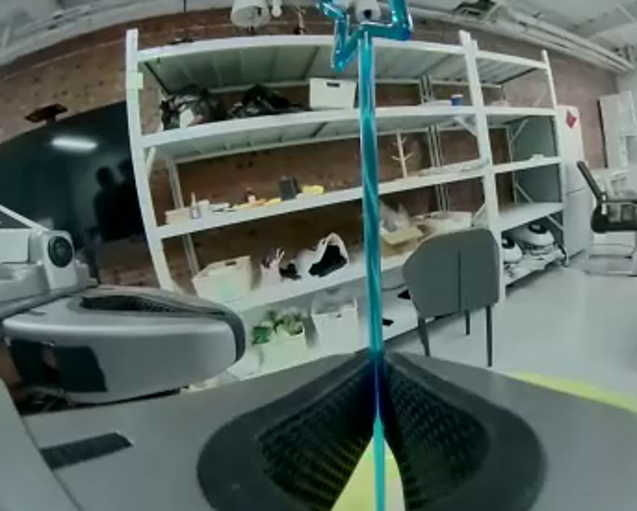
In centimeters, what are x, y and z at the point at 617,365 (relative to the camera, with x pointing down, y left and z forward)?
(64.0, -146.0, 91.2)

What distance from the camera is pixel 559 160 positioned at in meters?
1.75

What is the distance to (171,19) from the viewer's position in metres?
1.57

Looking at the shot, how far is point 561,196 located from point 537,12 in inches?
94.48

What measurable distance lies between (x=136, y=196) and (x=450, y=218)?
5.965 feet

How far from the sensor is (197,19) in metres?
1.61

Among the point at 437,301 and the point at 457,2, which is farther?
the point at 457,2

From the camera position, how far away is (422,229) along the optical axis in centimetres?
162.0

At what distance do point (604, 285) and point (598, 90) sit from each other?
3.80 metres

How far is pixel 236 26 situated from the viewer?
1.68m

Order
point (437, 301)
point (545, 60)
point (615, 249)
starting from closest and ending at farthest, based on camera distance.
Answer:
point (437, 301)
point (545, 60)
point (615, 249)

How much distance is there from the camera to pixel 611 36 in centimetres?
189.6

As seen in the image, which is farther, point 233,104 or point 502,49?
point 502,49

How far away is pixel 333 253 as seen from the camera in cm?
158.7

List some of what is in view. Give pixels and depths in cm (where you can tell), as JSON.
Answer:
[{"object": "blue star stick", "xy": [372, 199]}, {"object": "chair", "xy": [455, 277], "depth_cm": 107.6}]

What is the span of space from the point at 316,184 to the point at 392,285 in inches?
39.19

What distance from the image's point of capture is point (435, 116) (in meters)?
1.50

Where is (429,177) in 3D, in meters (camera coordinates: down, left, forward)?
(-0.457, -0.652, 1.524)
